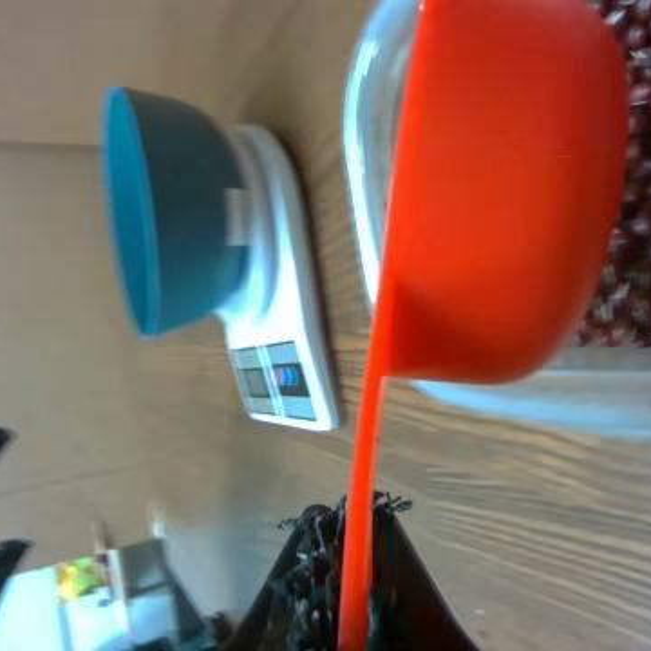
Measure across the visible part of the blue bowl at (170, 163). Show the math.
Actual size ~ 13.7 cm
Edge pixels: (162, 97), (193, 321)
Apparent size = sqrt((193 - 162)**2 + (321 - 97)**2) = 226 px
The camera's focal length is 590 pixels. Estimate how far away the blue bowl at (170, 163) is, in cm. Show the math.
Distance = focal length * actual size / apparent size = 590 * 13.7 / 226 = 35.8 cm
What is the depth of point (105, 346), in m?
1.11
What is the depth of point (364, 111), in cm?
17.7
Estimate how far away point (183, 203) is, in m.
0.33
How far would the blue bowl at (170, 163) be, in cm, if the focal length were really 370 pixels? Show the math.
Distance = focal length * actual size / apparent size = 370 * 13.7 / 226 = 22.4 cm
